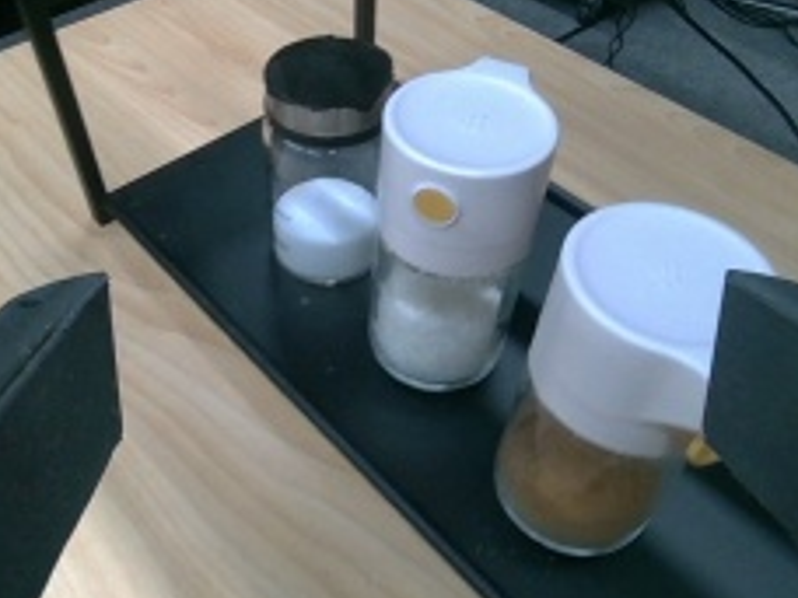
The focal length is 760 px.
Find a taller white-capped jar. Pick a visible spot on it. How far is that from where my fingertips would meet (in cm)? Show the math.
Where the fingertips would meet: pixel (398, 317), depth ≈ 11.2 cm
Taller white-capped jar: pixel (470, 131), depth ≈ 25.3 cm
Forward = object depth − fingertip depth = 25.3 − 11.2 = 14.1 cm
Right of the fingertips ≈ 3.6 cm
Down from the fingertips ≈ -5.2 cm
Total distance = √(forward² + right² + down²) = √(14.1² + 3.6² + (-5.2)²) = 15.5 cm
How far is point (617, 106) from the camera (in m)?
0.504
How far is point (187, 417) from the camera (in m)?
0.341
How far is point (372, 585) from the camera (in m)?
0.291
